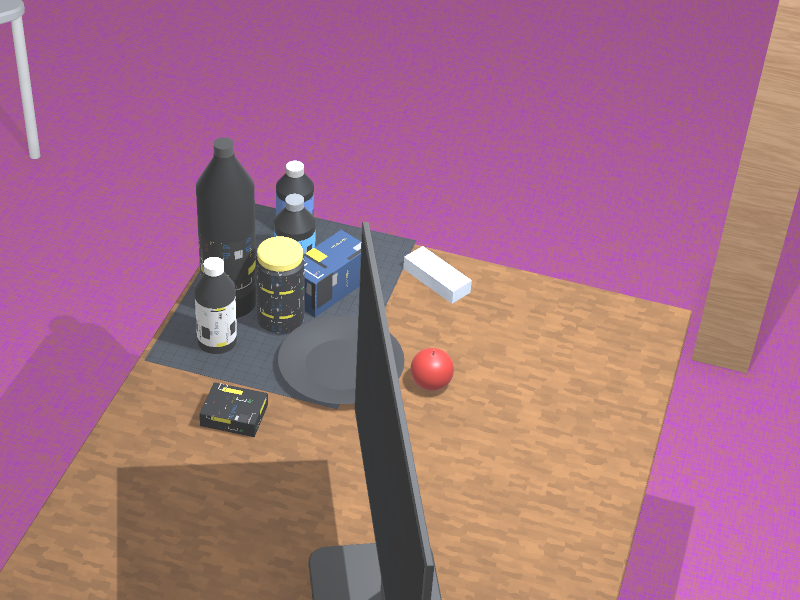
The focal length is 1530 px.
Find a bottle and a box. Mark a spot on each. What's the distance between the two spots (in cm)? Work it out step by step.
Bottle: at (228, 221), depth ≈ 229.0 cm
Box: at (233, 409), depth ≈ 223.7 cm
Offset across the image ≈ 27.9 cm
Depth offset = 229.0 - 223.7 = 5.3 cm
Distance = √(offset across the image² + depth offset²) = √(27.9² + 5.3²) = 28.4 cm
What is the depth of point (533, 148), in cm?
422.3
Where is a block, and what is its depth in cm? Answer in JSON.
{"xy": [437, 274], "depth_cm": 248.7}
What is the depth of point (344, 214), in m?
3.965
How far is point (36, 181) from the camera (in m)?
4.005
